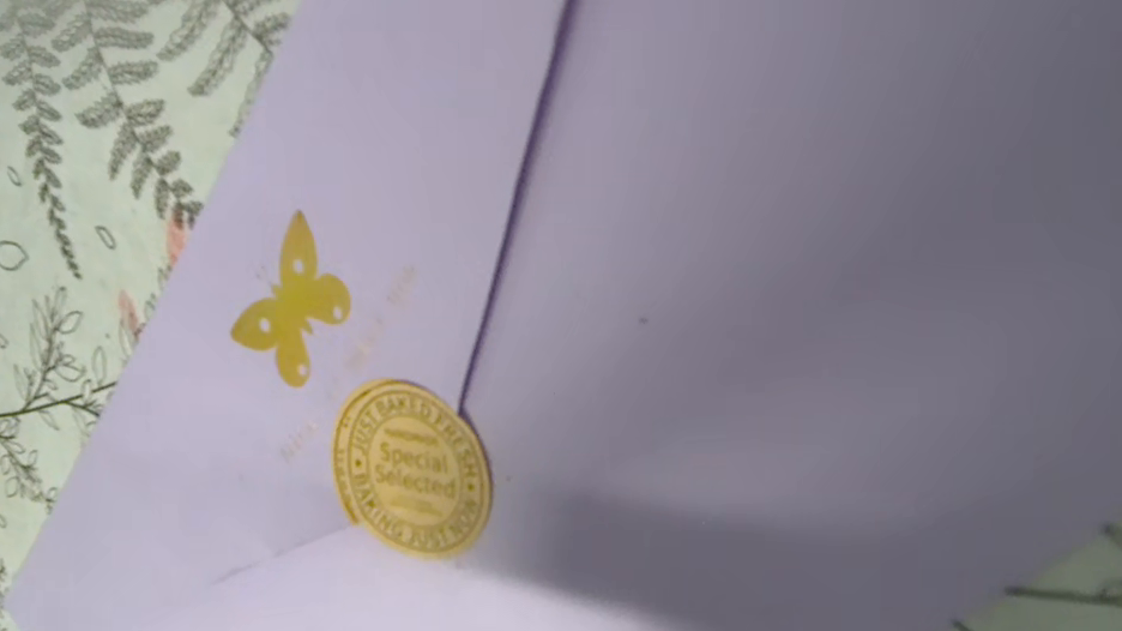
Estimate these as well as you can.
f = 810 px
the gold seal seen at (405,449) vs the lilac envelope closest = lilac envelope
the gold seal seen at (405,449) grasp width (centimeters) = 2.7
